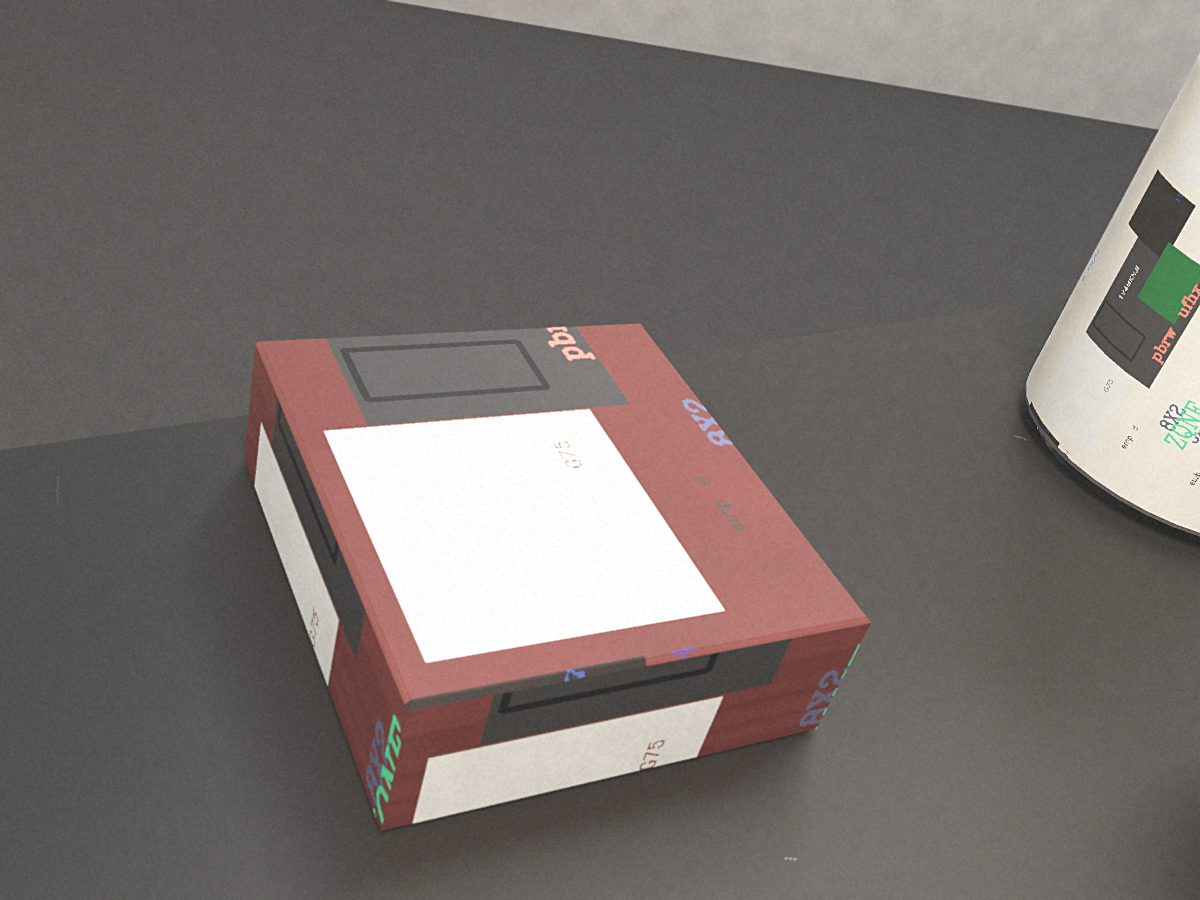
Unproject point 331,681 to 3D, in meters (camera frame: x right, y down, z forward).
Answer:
(-0.041, 0.035, 0.194)

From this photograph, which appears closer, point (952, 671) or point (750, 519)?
point (750, 519)

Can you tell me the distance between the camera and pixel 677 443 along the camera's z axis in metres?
0.223

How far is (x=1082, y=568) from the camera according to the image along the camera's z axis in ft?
0.886

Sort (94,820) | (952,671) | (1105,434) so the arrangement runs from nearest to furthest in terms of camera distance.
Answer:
(94,820)
(952,671)
(1105,434)

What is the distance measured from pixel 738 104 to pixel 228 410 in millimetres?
1443

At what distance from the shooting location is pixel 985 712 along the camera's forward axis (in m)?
0.228

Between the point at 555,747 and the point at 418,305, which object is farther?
the point at 418,305

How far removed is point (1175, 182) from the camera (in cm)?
26.5

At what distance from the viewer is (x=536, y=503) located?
0.660 feet

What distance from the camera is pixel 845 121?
258.7 centimetres

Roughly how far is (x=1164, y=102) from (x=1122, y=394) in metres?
3.087

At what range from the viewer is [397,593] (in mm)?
179

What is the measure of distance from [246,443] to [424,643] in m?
0.075

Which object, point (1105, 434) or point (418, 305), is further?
point (418, 305)

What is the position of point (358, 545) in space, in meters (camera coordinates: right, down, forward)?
(-0.035, 0.014, 0.184)

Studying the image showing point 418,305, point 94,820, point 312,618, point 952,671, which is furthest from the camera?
point 418,305

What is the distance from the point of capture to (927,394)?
312 millimetres

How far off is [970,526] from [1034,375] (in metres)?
0.059

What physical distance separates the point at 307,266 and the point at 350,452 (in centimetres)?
153.8

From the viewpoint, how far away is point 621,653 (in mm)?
180

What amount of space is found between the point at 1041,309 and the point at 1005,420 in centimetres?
6.9

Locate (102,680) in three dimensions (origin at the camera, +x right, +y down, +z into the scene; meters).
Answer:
(-0.073, 0.034, 0.188)
